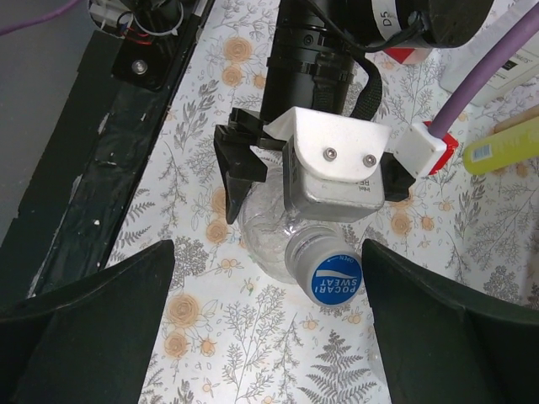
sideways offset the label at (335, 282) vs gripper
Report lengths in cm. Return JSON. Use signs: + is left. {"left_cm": -3.0}
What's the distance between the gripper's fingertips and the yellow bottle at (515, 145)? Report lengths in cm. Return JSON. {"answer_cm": 39.0}
